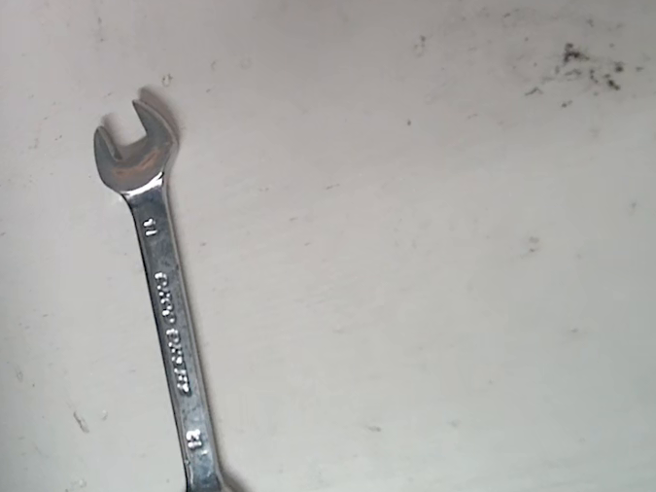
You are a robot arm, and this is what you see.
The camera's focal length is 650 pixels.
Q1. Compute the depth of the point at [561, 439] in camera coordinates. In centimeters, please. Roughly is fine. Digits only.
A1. 21

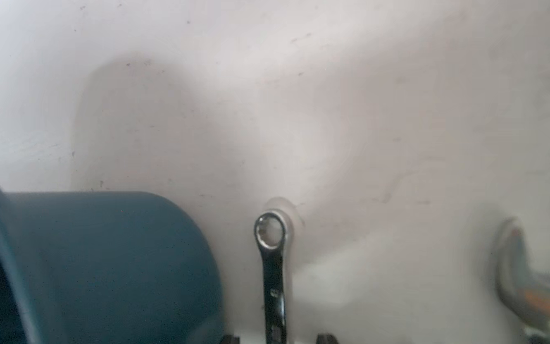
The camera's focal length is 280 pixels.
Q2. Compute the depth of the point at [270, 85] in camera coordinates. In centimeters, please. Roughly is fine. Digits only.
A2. 10

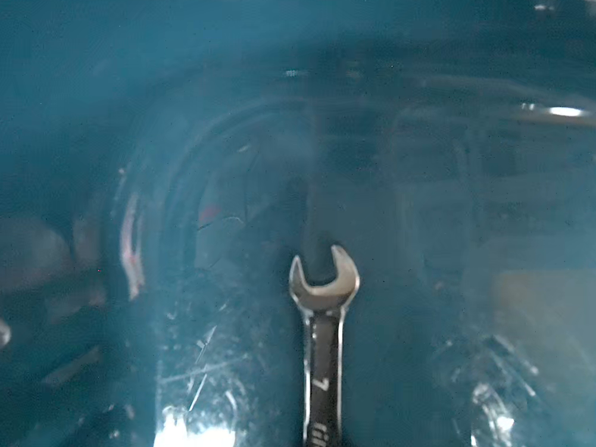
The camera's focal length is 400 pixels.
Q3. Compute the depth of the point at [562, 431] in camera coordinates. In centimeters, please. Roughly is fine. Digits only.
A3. 8

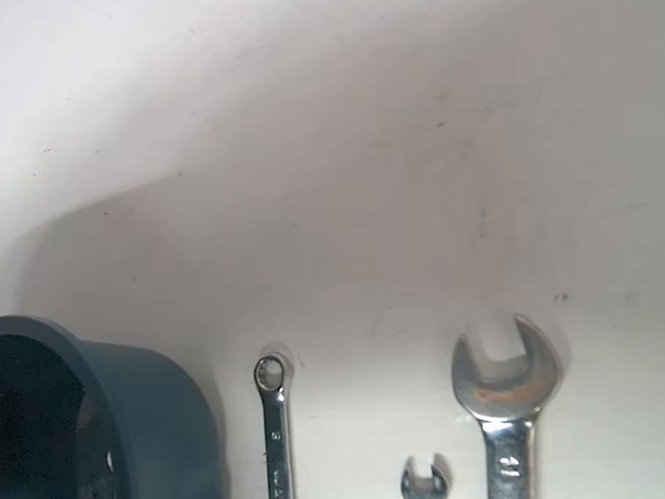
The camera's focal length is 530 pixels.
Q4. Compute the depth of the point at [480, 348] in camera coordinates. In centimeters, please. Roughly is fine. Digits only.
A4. 17

